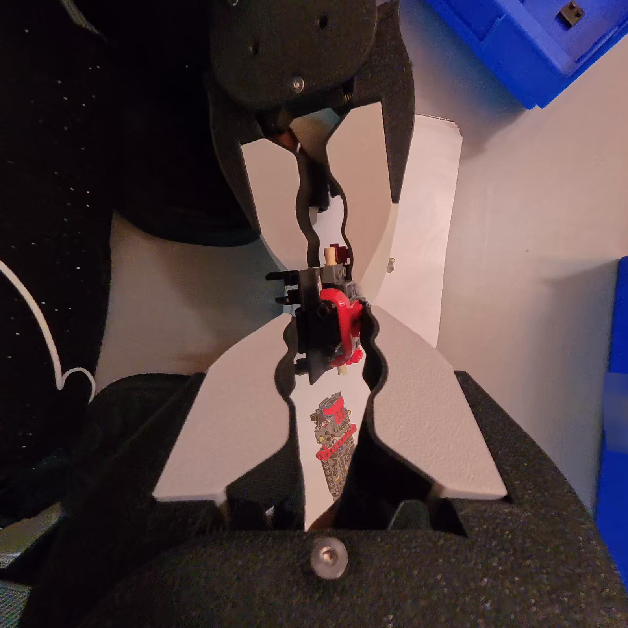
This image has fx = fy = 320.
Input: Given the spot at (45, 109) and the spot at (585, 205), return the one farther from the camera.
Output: spot at (585, 205)
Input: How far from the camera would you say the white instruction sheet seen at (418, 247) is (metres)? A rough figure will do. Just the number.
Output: 0.26
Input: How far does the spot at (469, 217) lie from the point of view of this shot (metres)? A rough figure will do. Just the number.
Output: 0.27
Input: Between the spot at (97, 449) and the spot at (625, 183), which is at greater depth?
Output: spot at (625, 183)
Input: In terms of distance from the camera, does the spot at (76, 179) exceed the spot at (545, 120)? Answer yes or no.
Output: no
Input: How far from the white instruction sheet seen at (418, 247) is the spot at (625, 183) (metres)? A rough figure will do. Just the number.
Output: 0.20
